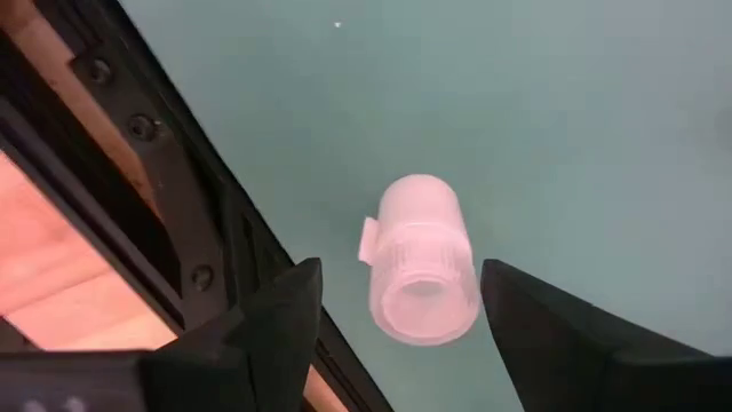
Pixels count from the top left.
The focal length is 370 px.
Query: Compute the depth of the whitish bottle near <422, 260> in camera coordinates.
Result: 10.2cm.
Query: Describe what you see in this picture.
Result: A small pale pinkish-white plastic container lies on a grey-green surface between two black gripper fingers, with a black frame edge on the left.
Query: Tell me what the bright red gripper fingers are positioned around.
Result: The gripper fingers are black, not red, and they are on either side of a small pale plastic container.
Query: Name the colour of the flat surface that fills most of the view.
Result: Muted grey-green
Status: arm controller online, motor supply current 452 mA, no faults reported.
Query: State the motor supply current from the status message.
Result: The motor supply current is 452 mA.
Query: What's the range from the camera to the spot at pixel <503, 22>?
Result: 13.1cm.
